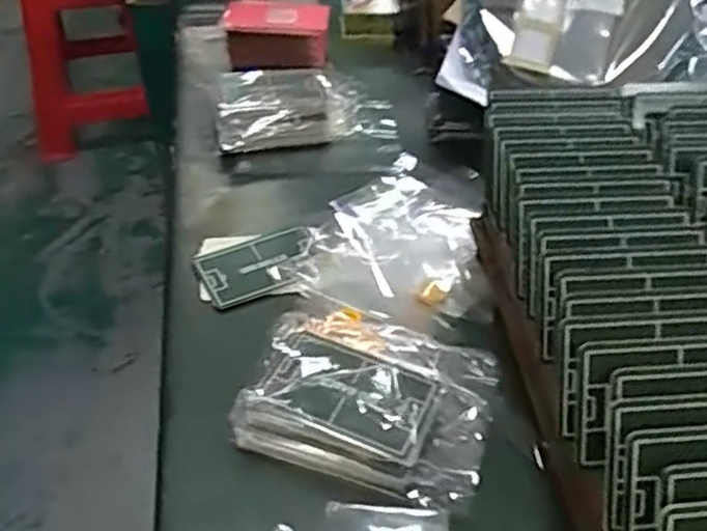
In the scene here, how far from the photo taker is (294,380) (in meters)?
0.366

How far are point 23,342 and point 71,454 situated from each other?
0.347 m

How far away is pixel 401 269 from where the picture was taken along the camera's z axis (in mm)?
465

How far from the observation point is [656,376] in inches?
10.77

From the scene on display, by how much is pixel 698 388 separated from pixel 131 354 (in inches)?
49.76

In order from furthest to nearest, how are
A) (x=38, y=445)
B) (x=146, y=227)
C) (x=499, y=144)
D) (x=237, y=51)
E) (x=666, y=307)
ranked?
(x=146, y=227)
(x=38, y=445)
(x=237, y=51)
(x=499, y=144)
(x=666, y=307)

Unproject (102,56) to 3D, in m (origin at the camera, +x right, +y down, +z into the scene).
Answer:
(-0.795, -0.661, 2.252)

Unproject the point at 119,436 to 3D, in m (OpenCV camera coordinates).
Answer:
(-0.399, 0.291, 1.214)

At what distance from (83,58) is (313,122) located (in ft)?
6.500

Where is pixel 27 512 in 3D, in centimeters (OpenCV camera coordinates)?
(-52.9, 40.1, 115.5)

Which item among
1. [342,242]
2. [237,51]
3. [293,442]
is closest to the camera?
[293,442]

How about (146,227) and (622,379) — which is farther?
(146,227)

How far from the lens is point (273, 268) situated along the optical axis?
1.558 ft

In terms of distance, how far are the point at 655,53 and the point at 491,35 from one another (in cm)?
13.4

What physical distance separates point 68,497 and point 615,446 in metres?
1.117

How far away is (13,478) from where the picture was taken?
3.874 feet

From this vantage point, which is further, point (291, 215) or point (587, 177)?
point (291, 215)

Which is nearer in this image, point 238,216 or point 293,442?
point 293,442

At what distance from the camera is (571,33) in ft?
1.920

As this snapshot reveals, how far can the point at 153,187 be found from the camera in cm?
183.8

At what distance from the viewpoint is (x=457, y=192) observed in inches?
20.98

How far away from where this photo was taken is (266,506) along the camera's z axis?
0.346 m

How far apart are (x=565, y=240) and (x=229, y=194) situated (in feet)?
0.934
